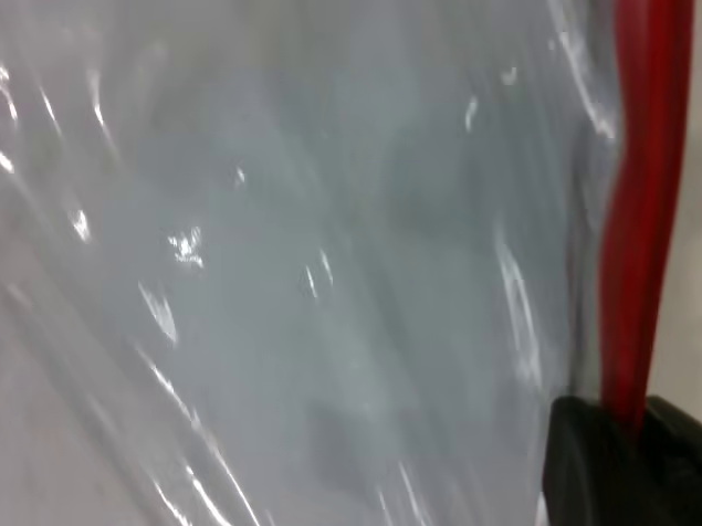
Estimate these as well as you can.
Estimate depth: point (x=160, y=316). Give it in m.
0.217 m, roughly.

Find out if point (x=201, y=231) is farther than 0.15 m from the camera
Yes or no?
yes

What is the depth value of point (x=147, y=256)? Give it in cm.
Its depth is about 21.5 cm.

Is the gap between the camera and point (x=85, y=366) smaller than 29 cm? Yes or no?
yes

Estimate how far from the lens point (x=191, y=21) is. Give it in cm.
Its depth is about 20.6 cm.

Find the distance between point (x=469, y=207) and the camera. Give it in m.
I'd estimate 0.219 m.

